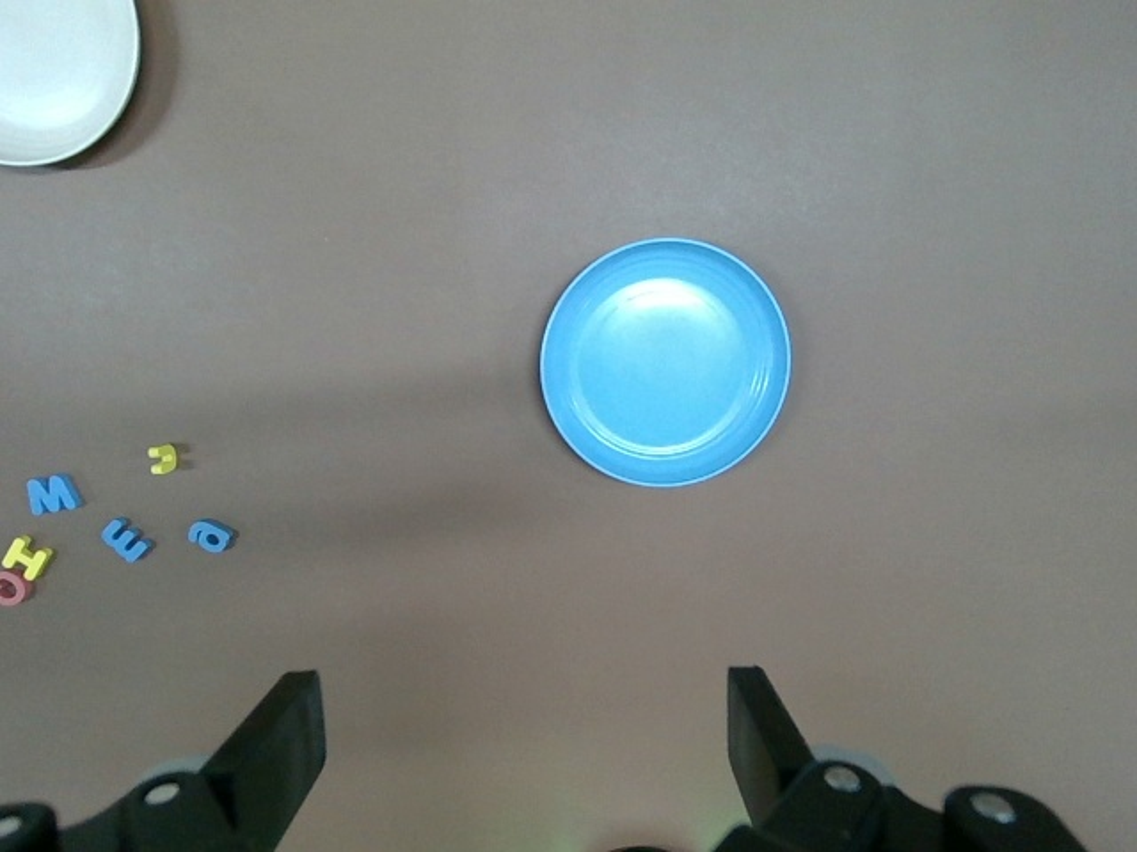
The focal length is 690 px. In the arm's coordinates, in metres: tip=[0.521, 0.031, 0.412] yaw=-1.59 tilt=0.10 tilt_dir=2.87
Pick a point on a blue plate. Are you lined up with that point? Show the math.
Blue plate: at (665, 350)
Going straight down, the gripper lands at: (565, 399)
Error right in the image ≈ 0.081 m
Error up in the image ≈ 0.039 m
Image right, in the arm's axes = (cos(yaw), sin(yaw)) = (cos(-1.59), sin(-1.59)) = (-0.019, -1.000)
Image up, in the arm's axes = (-sin(yaw), cos(yaw)) = (1.000, -0.019)
Move = error right × image right + error up × image up = 0.081 × (-0.019, -1.000) + 0.039 × (1.000, -0.019) = (0.037, -0.082) m
Goal = tip + move = (0.521, 0.031) + (0.037, -0.082) = (0.558, -0.051) m
Distance to move = √(0.037² + (-0.082)²) = 0.090 m
Lined up (within 0.02 m)? 0.090 ≥ 0.02, so no
